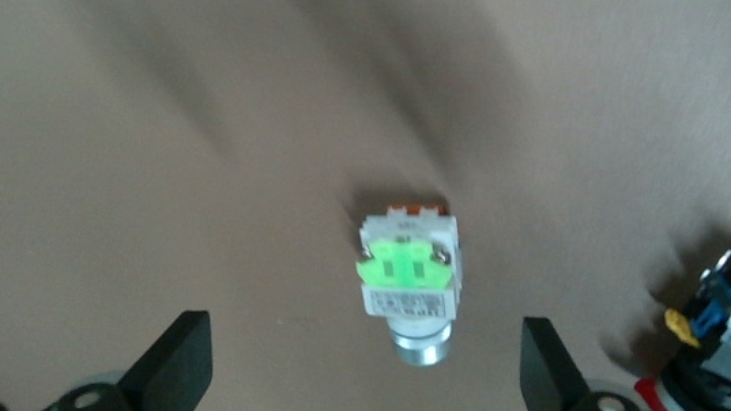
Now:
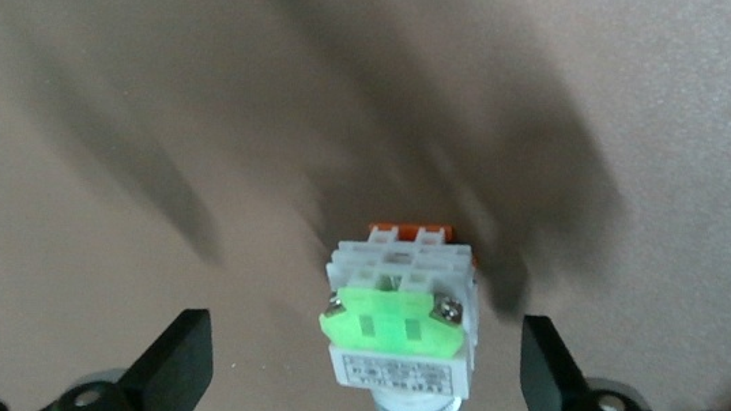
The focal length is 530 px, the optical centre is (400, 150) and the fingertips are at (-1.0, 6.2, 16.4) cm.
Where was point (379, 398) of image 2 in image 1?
[393, 324]
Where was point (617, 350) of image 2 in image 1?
[557, 293]
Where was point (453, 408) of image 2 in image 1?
[446, 331]
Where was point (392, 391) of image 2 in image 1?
[404, 317]
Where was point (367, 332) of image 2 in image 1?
[388, 273]
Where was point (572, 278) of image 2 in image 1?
[525, 241]
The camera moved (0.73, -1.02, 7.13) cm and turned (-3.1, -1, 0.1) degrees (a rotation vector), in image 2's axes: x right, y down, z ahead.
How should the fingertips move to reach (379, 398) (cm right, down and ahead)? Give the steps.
Match in image 1: (393, 324)
Lens distortion: small
With the camera's turn undone = (393, 324) rotated by (3.1, 1, -0.1) degrees = (403, 293)
Shift in y = 293 - 398 = -105 px
Pixels from centre = 293 - 150 = 143 px
Depth = (focal length * move down - pixels from centre * move ahead) / shift = (530 * (-1.02) - 143 * 7.13) / (-105) = (-540.6 - 1019.59) / (-105) = -1560.19 / (-105) = 14.9 cm
Right of the camera = (x - centre x) * depth / focal length = (379 - 400) * 14.9 / 530 = -0.6 cm
Down from the camera = (y - centre y) * depth / focal length = (398 - 150) * 14.9 / 530 = 7.0 cm
Offset = (right, down, depth) - fingertips = (-0.6, 7.0, 14.9) - (-1.0, 6.2, 16.4) = (0.4, 0.8, -1.5) cm
Is that point where the fingertips would close? yes
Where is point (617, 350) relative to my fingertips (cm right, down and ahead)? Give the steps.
Match in image 1: (557, 293)
Lens distortion: small
With the camera's turn undone = (557, 293) rotated by (3.1, 1, -0.1) degrees = (565, 263)
Shift in y = 263 - 350 = -87 px
Pixels from centre = 263 - 150 = 113 px
Depth = (focal length * move down - pixels from centre * move ahead) / shift = (530 * (-1.02) - 113 * 7.13) / (-87) = (-540.6 - 805.69) / (-87) = -1346.29 / (-87) = 15.5 cm
Right of the camera = (x - centre x) * depth / focal length = (617 - 400) * 15.5 / 530 = 6.3 cm
Down from the camera = (y - centre y) * depth / focal length = (350 - 150) * 15.5 / 530 = 5.8 cm
Offset = (right, down, depth) - fingertips = (6.3, 5.8, 15.5) - (-1.0, 6.2, 16.4) = (7.3, -0.4, -0.9) cm
Is that point where the fingertips would close? no
